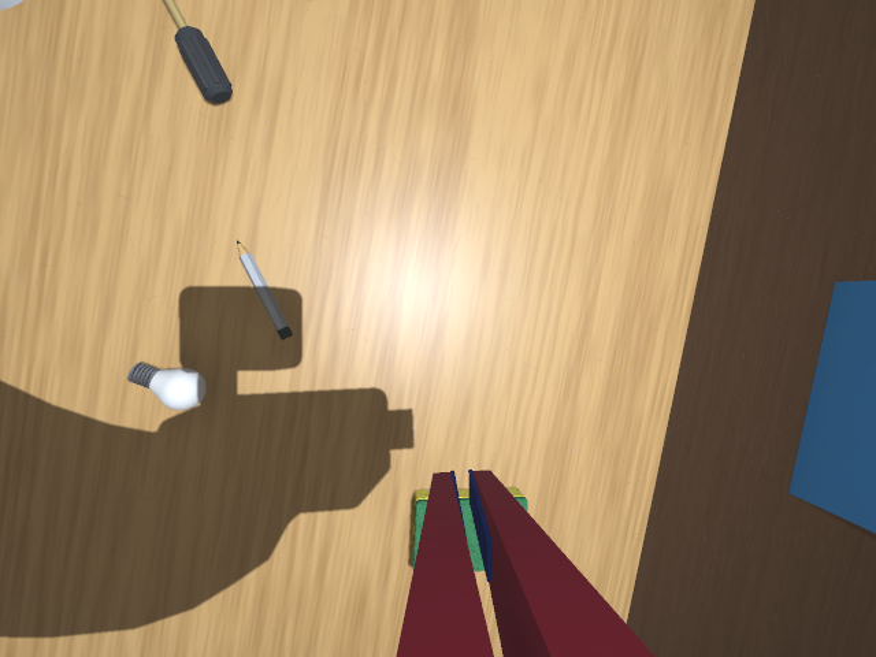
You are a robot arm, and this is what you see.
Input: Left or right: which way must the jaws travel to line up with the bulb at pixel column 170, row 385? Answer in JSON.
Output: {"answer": "left"}
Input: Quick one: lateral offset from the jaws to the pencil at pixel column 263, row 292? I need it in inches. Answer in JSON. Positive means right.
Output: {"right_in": -5.6}
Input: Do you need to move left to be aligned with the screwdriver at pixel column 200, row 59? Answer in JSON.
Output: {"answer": true}
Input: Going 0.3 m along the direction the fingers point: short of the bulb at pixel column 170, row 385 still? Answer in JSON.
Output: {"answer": false}
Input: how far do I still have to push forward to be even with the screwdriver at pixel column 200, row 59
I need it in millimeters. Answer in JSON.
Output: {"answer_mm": 227}
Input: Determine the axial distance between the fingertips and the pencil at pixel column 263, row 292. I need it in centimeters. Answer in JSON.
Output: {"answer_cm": 23.7}
